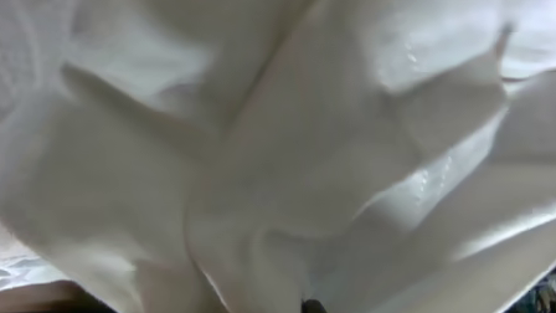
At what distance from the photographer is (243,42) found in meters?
0.101

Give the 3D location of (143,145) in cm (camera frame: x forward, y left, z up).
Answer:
(10.7, 3.5, 0.3)

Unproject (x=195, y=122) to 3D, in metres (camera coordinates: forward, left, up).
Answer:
(0.109, 0.022, 0.009)

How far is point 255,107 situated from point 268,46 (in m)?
0.016

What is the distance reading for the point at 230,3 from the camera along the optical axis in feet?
0.302

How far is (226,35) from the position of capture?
0.320 feet

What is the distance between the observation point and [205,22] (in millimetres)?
94

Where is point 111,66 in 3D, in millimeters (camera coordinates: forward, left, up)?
(94, 38, 20)

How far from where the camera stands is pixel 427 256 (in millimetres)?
171

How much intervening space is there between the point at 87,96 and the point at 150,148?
2.0 cm

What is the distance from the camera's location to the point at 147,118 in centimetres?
10.4

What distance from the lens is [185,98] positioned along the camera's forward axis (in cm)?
10.5

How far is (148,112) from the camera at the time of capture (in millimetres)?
104

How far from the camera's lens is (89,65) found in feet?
0.303

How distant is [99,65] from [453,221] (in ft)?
0.499

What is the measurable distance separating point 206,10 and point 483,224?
153mm
